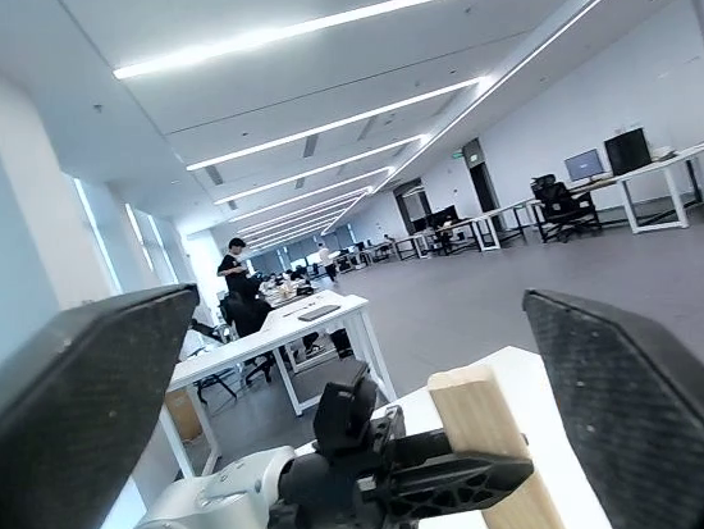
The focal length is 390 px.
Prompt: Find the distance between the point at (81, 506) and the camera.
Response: 6.4 centimeters.

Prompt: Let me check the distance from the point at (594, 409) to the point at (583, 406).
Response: 0.3 centimeters.

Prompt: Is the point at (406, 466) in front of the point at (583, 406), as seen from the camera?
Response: No.

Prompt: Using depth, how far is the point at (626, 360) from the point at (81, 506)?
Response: 9.1 centimeters.

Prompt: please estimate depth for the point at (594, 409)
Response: 6.7 centimeters.

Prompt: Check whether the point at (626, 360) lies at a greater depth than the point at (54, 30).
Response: No.

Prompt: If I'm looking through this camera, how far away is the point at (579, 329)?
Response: 7.1 centimeters.

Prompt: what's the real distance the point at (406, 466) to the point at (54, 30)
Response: 264.2 centimeters.

